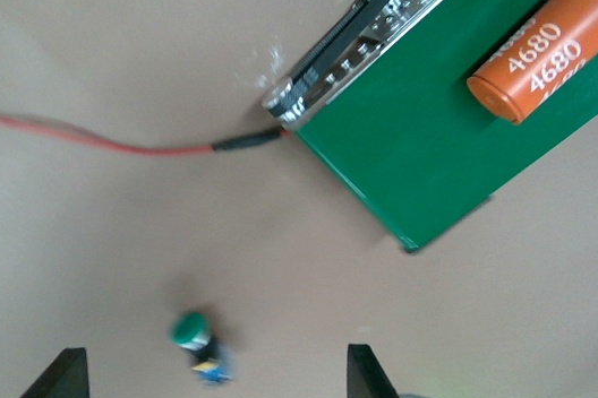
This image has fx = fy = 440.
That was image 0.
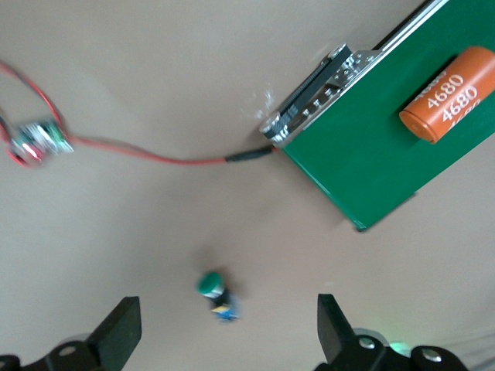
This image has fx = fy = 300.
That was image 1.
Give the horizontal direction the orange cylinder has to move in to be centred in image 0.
Left.

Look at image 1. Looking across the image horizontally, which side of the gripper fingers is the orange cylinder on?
Right.

